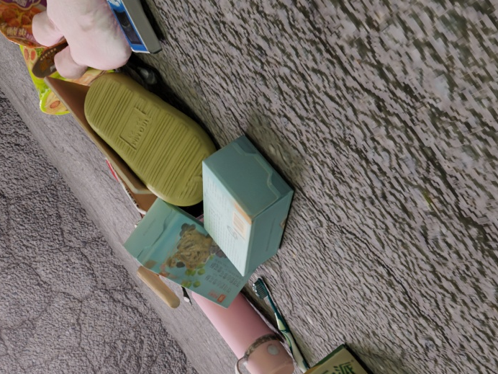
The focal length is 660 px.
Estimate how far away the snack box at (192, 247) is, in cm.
79.8
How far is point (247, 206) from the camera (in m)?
0.640
